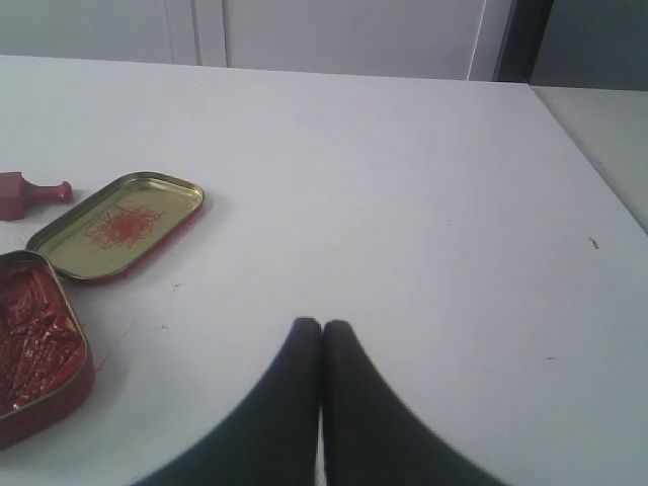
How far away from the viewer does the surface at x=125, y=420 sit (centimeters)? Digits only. 27.2
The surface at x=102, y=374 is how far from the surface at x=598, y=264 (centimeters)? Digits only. 35.6
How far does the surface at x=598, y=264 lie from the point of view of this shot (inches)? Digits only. 15.2
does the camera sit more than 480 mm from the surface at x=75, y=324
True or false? False
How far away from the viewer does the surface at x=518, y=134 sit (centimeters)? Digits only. 55.5
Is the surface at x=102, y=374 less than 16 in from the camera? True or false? True
